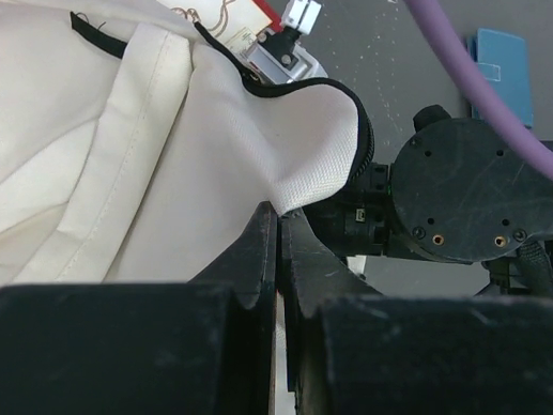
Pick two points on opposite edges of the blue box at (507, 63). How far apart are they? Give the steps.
Physical size ≈ 9.8 cm
Edge pixels: (485, 28), (532, 103)
Size in the image = √((532 - 485)² + (103 - 28)²) = 89 px
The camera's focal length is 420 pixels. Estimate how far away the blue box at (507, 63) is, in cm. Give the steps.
Distance = focal length · physical size / size in the image = 420 · 9.8 / 89 = 46.2 cm
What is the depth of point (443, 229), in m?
0.16
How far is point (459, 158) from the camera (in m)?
0.17
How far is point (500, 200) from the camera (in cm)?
16.4
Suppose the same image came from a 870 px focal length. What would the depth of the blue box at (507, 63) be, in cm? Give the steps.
Distance = focal length · physical size / size in the image = 870 · 9.8 / 89 = 95.8 cm
